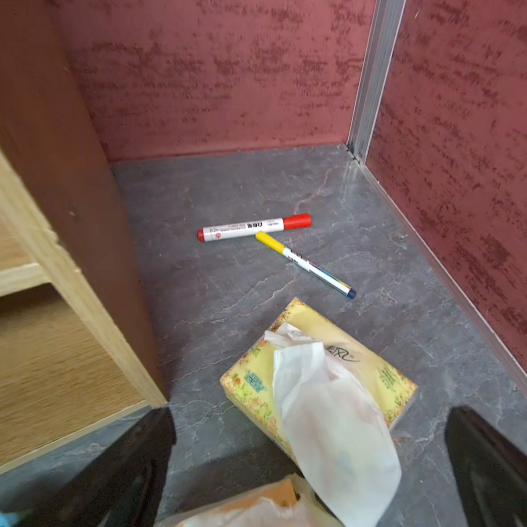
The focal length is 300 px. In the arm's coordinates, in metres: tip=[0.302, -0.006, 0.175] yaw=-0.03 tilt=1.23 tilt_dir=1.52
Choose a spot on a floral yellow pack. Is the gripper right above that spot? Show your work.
Floral yellow pack: at (318, 365)
Where the gripper would land: (291, 490)
Offset right in the picture ≈ 0.011 m
Offset up in the picture ≈ 0.051 m
Picture right, in the arm's axes = (cos(yaw), sin(yaw)) = (cos(-0.03), sin(-0.03)) = (1.000, -0.030)
Picture up, in the arm's axes = (-sin(yaw), cos(yaw)) = (0.030, 1.000)
Move = offset right × picture right + offset up × picture up = 0.011 × (1.000, -0.030) + 0.051 × (0.030, 1.000) = (0.013, 0.051) m
Goal = tip + move = (0.302, -0.006) + (0.013, 0.051) = (0.315, 0.045) m
Distance to move = √(0.013² + 0.051²) = 0.053 m
Lined up (within 0.02 m)? 0.053 ≥ 0.02, so no
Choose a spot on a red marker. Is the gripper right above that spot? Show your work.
Red marker: at (253, 226)
Where the gripper would land: (291, 490)
Offset right in the picture ≈ -0.058 m
Offset up in the picture ≈ 0.255 m
Picture right, in the arm's axes = (cos(yaw), sin(yaw)) = (cos(-0.03), sin(-0.03)) = (1.000, -0.030)
Picture up, in the arm's axes = (-sin(yaw), cos(yaw)) = (0.030, 1.000)
Move = offset right × picture right + offset up × picture up = -0.058 × (1.000, -0.030) + 0.255 × (0.030, 1.000) = (-0.050, 0.257) m
Goal = tip + move = (0.302, -0.006) + (-0.050, 0.257) = (0.252, 0.251) m
Distance to move = √((-0.050)² + 0.257²) = 0.262 m
Lined up (within 0.02 m)? 0.262 ≥ 0.02, so no
